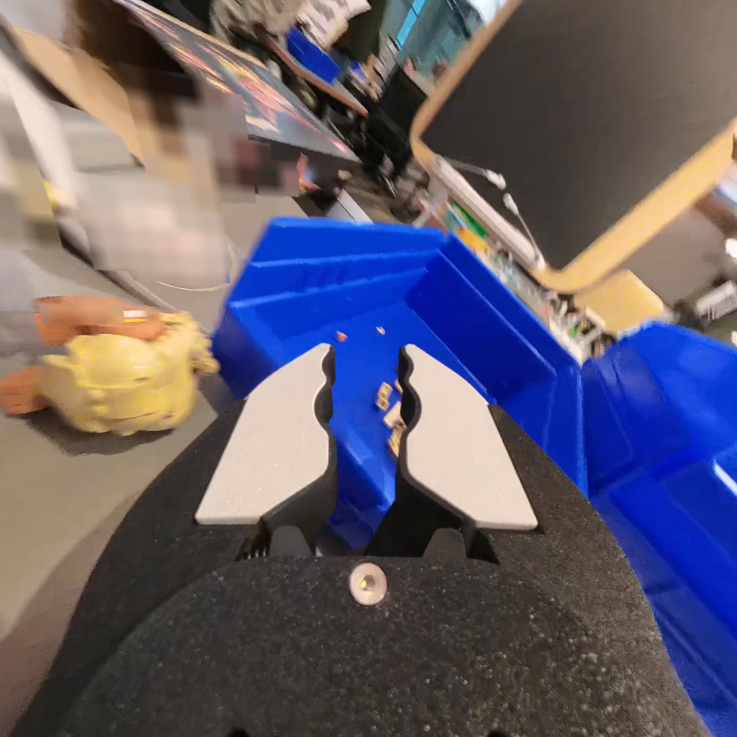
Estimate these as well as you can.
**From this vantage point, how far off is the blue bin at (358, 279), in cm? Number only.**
27.3

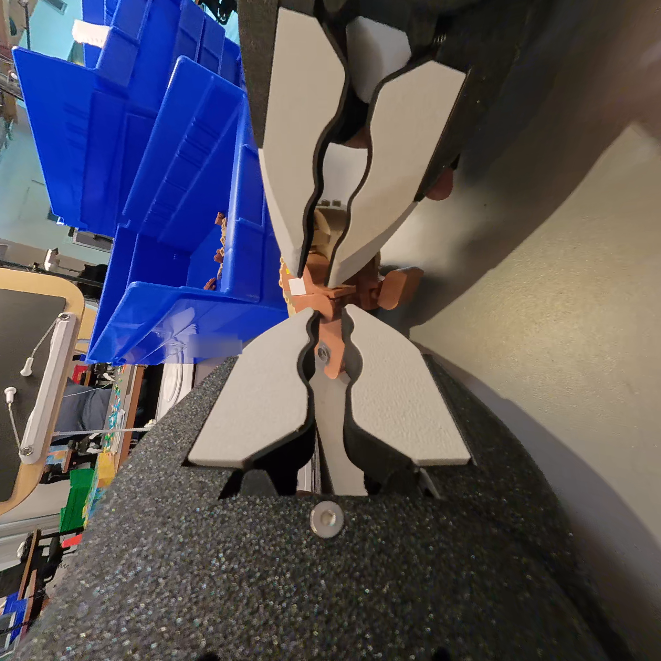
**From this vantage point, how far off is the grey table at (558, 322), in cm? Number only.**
11.9

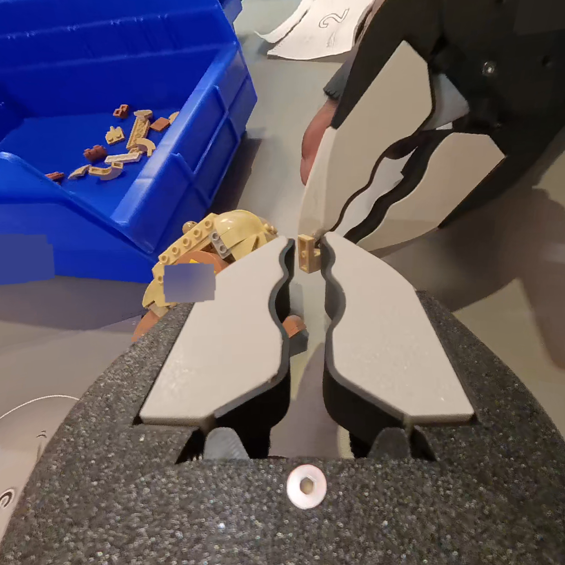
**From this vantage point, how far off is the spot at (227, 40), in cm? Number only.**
26.6

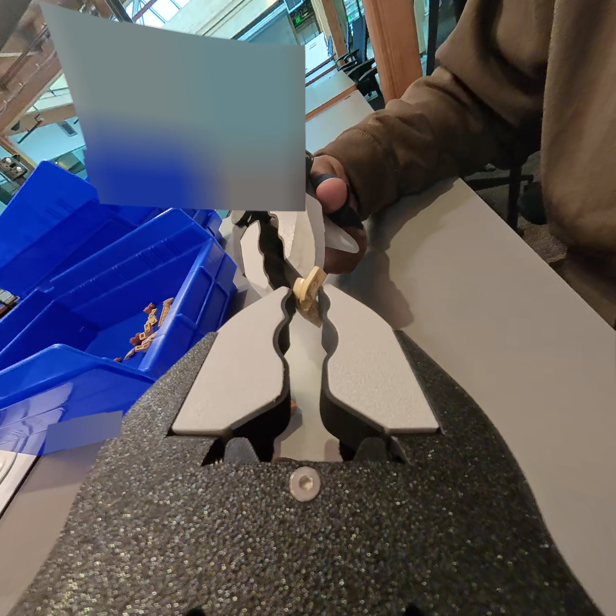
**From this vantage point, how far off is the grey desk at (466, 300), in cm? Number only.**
19.8

